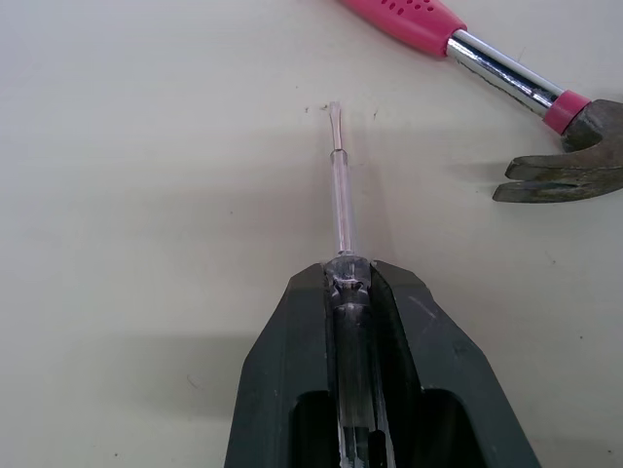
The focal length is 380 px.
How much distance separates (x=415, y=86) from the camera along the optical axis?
0.132 meters

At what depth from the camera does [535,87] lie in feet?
0.396

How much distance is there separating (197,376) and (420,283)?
0.193ft

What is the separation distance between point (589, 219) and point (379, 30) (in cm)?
10.1

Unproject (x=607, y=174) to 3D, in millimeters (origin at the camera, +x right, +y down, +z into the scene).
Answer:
(79, -17, 102)

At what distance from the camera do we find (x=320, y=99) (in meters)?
0.133

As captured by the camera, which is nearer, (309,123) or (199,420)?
(199,420)

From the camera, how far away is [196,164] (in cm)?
12.5

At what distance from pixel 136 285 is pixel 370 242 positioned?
0.220 feet

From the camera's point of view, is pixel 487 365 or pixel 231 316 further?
pixel 231 316

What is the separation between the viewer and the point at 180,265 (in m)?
0.109

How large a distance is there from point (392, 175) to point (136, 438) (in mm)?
98

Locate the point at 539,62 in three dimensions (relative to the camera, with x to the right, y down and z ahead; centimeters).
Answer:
(7.9, -6.0, 13.1)

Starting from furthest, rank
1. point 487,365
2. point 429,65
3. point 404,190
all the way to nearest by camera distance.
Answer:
point 429,65
point 404,190
point 487,365

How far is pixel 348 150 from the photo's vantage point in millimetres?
122

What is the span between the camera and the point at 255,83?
13.9cm

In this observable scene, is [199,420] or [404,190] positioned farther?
[404,190]

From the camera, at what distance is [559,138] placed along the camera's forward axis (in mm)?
117

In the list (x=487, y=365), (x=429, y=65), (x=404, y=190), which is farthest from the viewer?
(x=429, y=65)

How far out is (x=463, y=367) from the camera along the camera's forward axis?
6.1 cm

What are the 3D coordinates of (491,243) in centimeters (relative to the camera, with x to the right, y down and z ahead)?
(4.8, 0.2, 10.4)

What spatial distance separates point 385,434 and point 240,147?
0.094 m
